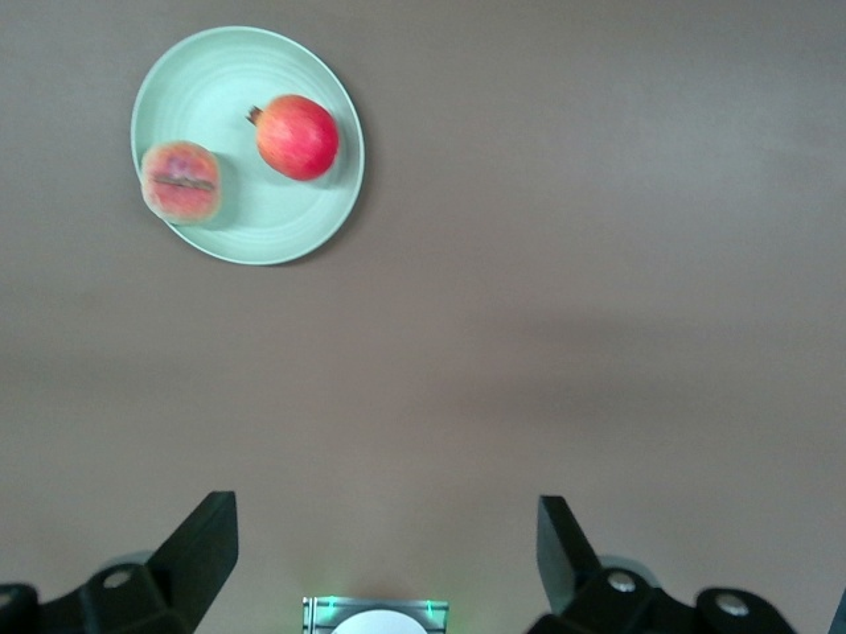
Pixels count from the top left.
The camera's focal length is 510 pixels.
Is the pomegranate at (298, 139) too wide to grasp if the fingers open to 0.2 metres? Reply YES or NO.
NO
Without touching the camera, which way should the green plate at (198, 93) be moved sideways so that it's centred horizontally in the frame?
right
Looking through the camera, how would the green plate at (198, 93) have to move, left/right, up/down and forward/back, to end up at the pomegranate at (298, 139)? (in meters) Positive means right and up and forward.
+0.112, -0.064, -0.049
